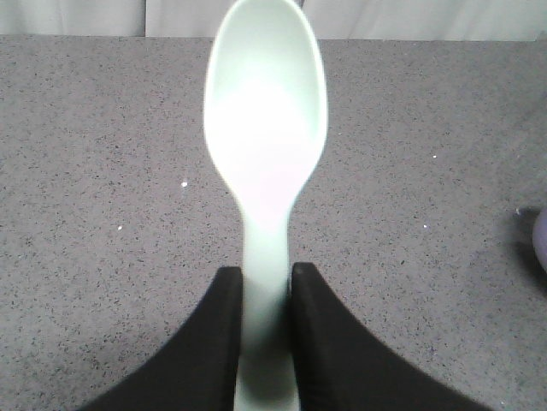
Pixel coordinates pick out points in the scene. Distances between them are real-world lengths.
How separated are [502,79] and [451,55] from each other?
9.4 cm

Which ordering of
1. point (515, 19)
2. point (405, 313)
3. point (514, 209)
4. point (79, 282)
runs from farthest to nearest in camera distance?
point (515, 19)
point (514, 209)
point (405, 313)
point (79, 282)

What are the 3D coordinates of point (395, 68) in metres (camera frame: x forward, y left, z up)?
(0.686, -0.211, 0.192)

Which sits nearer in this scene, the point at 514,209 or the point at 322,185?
the point at 322,185

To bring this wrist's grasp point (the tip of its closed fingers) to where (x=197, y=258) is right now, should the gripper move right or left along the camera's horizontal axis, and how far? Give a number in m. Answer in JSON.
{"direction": "left", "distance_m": 0.067}

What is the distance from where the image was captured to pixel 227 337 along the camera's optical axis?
3.19 inches

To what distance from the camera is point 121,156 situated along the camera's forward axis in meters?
0.485

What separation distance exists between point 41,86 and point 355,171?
1.315 ft

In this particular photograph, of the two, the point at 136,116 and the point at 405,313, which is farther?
the point at 136,116

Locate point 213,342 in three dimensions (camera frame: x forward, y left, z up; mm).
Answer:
(79, 9, -28)

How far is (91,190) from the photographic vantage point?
0.452 metres

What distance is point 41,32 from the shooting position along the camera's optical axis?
1.872ft

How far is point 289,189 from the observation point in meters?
0.129

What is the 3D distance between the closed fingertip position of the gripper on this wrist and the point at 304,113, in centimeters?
6.4

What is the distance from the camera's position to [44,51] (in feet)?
1.813

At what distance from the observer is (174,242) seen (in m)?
0.438

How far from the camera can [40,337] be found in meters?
0.362

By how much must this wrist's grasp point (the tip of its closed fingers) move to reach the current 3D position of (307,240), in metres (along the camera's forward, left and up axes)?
(0.351, -0.048, -0.027)

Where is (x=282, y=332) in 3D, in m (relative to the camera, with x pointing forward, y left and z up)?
(0.115, -0.005, -0.039)

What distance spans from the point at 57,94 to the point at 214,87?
448 millimetres

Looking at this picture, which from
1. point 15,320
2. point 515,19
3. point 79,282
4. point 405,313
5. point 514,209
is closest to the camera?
point 15,320

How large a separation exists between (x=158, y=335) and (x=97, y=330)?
5.2 centimetres

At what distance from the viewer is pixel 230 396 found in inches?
3.20

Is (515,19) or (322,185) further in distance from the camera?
(515,19)

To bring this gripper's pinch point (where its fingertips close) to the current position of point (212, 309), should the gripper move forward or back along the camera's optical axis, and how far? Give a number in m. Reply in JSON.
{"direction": "back", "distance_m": 0.029}

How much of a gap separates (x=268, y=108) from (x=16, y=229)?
360 millimetres
